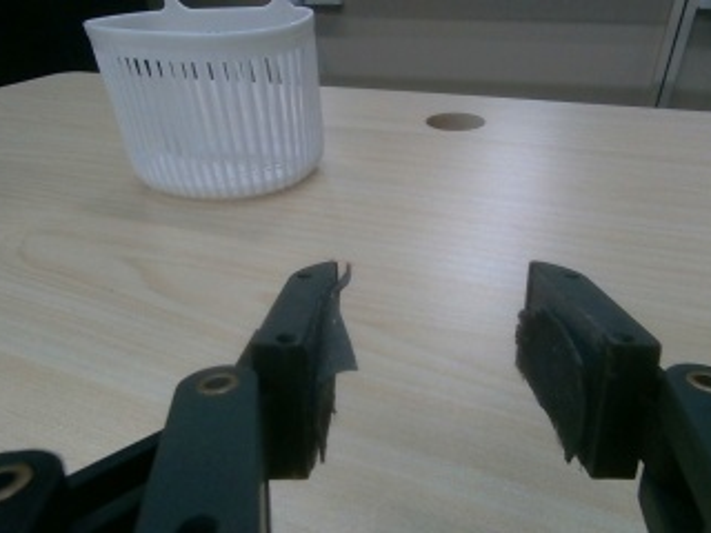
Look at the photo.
Distance between pixel <589, 129> and the basket at <209, 105> please
Measure in millimetres. A rough figure will do. Digits only. Answer: 274
Along the viewing direction, how far away is the basket at <209, 105> (millimetres)? A rough figure will do. Digits only. Answer: 263
Of the two, pixel <316, 258> and pixel <683, 161>, which one is farther back? Answer: pixel <683, 161>
Give me the range from the camera to pixel <234, 385>. Measure in millimetres. A rough figure will do. Digits only. Answer: 69
